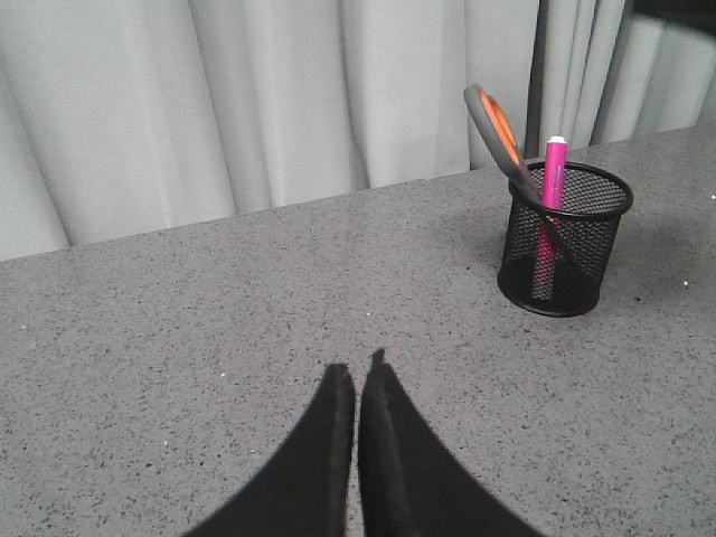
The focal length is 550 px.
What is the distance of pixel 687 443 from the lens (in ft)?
1.115

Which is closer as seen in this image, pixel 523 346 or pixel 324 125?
pixel 523 346

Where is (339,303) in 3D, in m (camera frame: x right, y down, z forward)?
(-0.016, 0.047, 0.450)

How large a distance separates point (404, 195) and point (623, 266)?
0.748ft

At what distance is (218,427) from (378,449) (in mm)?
295

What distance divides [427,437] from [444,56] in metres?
0.527

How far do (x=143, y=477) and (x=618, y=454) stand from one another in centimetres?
28.0

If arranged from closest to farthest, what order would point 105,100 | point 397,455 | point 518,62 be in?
point 397,455
point 105,100
point 518,62

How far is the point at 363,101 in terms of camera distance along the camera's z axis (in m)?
0.578

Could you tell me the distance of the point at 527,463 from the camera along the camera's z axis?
32.9 centimetres

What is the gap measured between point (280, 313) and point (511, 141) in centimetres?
22.1

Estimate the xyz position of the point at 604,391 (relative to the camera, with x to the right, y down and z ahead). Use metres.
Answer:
(0.165, 0.097, 0.374)

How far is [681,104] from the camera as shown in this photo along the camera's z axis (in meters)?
0.756

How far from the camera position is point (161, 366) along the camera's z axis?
393 mm

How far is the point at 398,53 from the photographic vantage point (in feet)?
1.792

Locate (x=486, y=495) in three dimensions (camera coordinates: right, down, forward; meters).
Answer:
(0.016, 0.031, 0.070)

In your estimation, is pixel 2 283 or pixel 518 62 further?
pixel 518 62

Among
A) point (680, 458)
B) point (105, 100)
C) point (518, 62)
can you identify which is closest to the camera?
point (680, 458)

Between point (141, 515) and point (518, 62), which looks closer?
point (141, 515)

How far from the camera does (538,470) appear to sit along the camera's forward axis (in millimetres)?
325

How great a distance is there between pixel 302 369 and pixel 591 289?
0.229m

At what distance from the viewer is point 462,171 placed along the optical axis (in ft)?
2.150

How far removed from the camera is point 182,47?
1.504 ft
